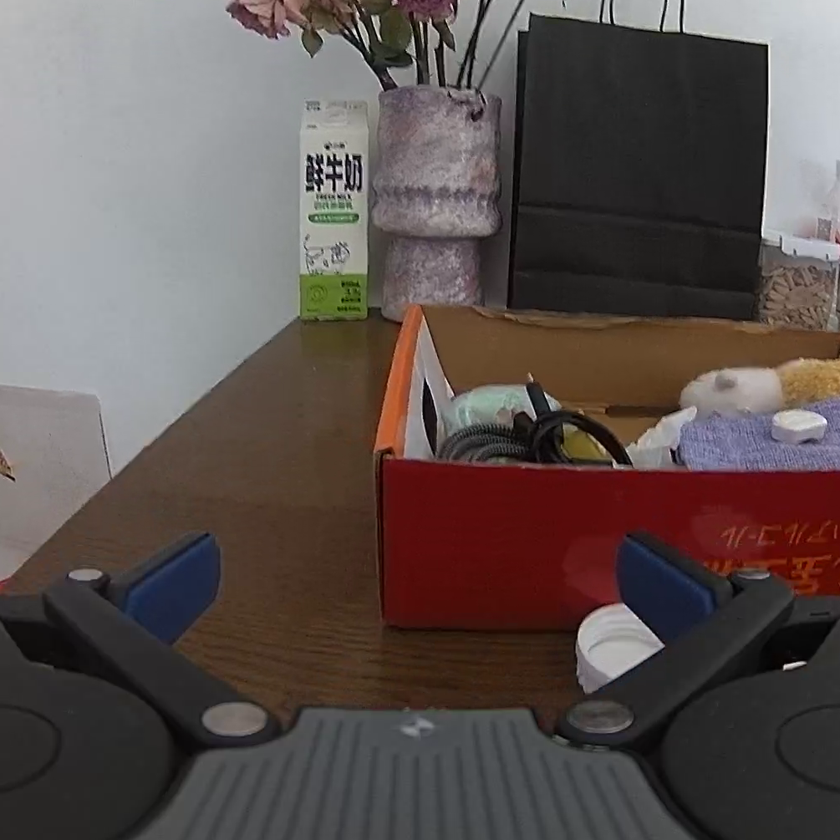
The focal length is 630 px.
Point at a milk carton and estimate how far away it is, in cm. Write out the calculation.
Location: (333, 138)
Edges: (300, 210), (368, 210)
Apparent span = 368 − 300 = 68 px
Physical span ≈ 7.0 cm
Distance = focal length × physical span / apparent span = 630 × 7.0 / 68 = 64.9 cm
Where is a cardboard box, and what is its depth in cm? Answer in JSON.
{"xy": [477, 546], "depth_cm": 19.8}
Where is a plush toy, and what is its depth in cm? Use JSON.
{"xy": [738, 391], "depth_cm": 34.2}
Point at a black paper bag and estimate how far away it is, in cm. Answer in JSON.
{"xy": [640, 150], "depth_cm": 55.6}
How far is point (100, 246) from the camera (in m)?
0.764
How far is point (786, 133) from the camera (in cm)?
61.4
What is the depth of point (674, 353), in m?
0.405
